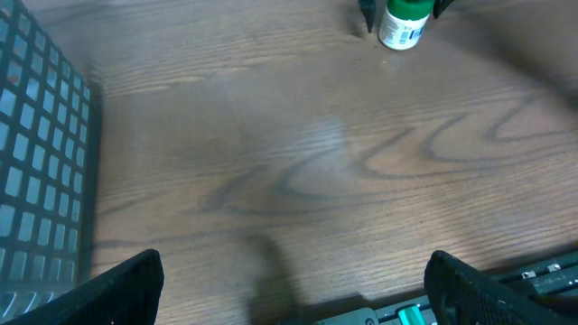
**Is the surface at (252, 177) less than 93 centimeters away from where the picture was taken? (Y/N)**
Y

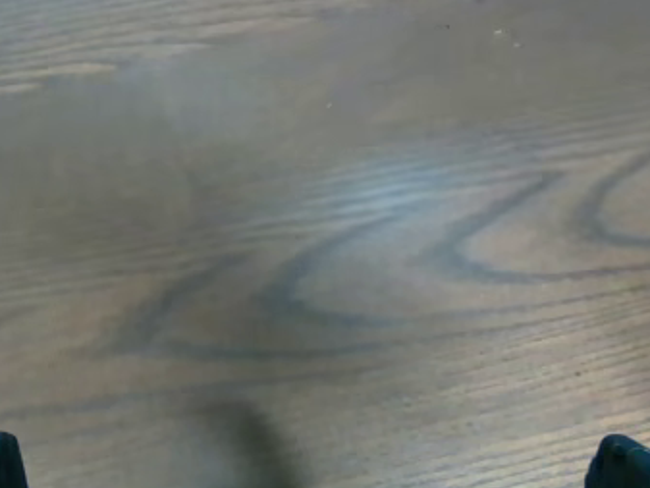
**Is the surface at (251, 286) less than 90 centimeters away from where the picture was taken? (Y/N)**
Y

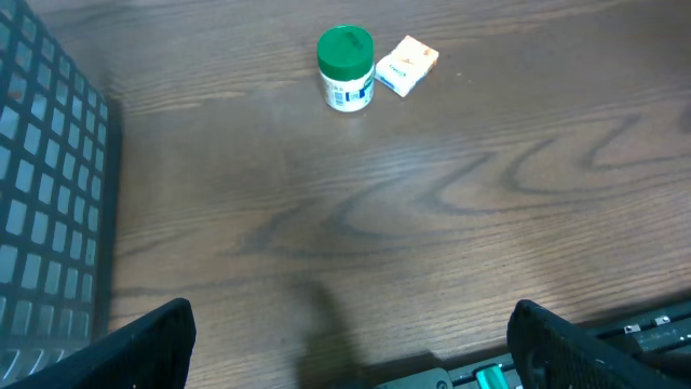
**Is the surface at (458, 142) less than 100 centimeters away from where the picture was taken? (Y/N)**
Y

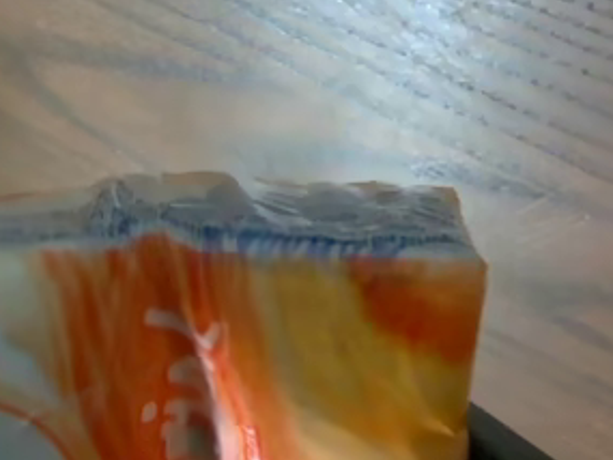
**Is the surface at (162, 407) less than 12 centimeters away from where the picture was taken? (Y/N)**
Y

